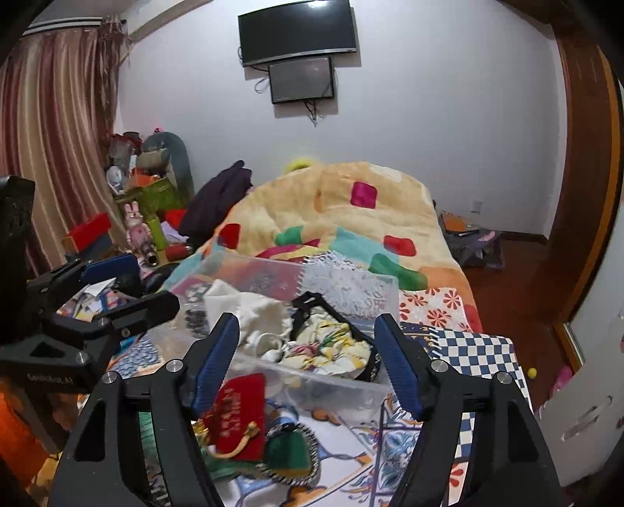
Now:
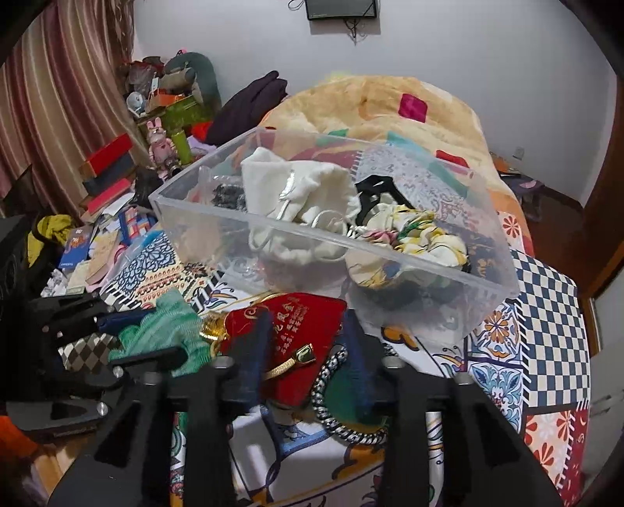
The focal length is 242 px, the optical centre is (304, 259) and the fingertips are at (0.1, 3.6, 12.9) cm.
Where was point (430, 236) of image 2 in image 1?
[341, 346]
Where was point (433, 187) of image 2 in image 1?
[366, 287]
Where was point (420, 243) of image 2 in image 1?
[332, 353]
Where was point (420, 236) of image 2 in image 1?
[333, 347]
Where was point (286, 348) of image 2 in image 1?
[238, 427]
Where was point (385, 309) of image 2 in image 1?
[314, 396]
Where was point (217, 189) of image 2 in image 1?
[187, 312]
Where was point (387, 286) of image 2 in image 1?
[305, 386]
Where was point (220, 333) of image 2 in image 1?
[203, 431]
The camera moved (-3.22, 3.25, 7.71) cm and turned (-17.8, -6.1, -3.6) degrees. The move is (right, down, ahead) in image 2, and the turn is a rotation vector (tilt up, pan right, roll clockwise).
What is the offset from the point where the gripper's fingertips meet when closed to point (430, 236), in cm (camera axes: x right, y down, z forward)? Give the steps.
Match in image 1: (341, 346)
Lens distortion: too large to triangulate
Depth ≈ 15.1 cm
Right of the camera ≈ 8.7 cm
Down from the camera ≈ -1.6 cm
Offset = (right, down, depth) - fingertips = (8.7, -1.6, 15.1) - (0.1, 3.6, 12.9) = (8.6, -5.2, 2.2) cm
Would closing now pinch that exact spot? no
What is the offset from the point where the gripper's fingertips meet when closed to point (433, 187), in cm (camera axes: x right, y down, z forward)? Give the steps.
Match in image 1: (366, 287)
Lens distortion: too large to triangulate
Depth ≈ 23.9 cm
Right of the camera ≈ 14.6 cm
Down from the camera ≈ -8.2 cm
Offset = (right, down, depth) - fingertips = (14.6, -8.2, 23.9) - (0.1, 3.6, 12.9) = (14.5, -11.8, 11.0) cm
Would closing now pinch that exact spot? no
